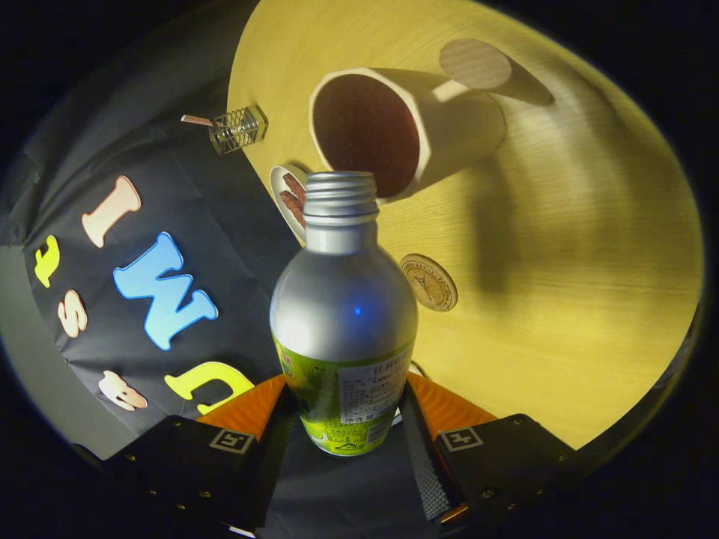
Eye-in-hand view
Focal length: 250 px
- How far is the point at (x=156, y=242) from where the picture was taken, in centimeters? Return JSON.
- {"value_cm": 57.1}
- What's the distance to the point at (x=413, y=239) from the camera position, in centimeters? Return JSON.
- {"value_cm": 26.6}
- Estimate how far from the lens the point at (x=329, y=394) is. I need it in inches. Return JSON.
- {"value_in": 3.5}
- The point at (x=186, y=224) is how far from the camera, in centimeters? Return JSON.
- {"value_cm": 60.7}
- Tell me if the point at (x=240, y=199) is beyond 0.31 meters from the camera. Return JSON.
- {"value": true}
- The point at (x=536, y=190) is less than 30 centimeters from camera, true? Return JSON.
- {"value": true}
